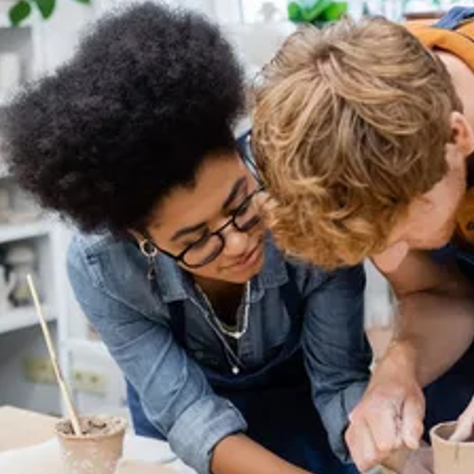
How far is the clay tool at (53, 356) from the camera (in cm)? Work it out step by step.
Edges: (26, 275), (79, 436)
Physical span across the line of sight ≈ 21.5 cm
Apparent span = √((79 - 26)² + (436 - 275)²) = 169 px
Focal length ≈ 1270 px
Distance from the camera = focal length · physical span / apparent span = 1270 · 21.5 / 169 = 161.6 cm
